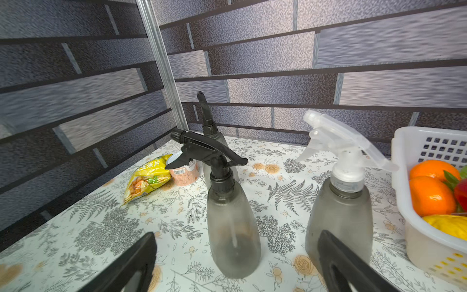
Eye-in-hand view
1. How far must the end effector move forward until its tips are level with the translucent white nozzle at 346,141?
89 mm along the approach axis.
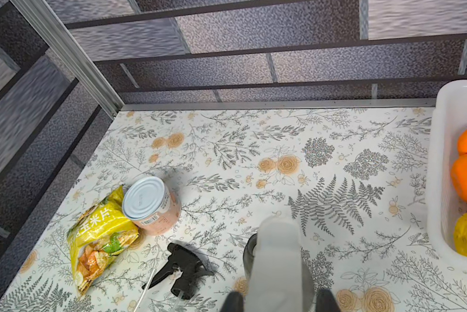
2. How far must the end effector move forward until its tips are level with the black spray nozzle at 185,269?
270 mm along the approach axis.
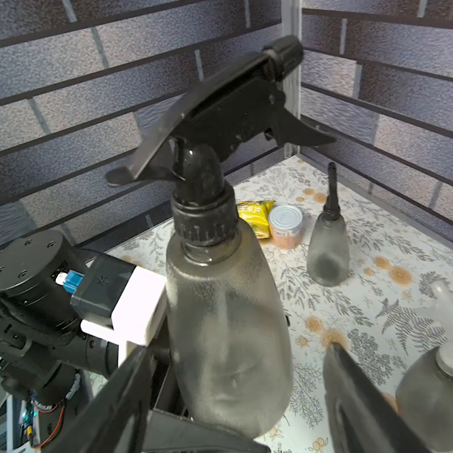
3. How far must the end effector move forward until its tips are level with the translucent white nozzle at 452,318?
169 mm along the approach axis.
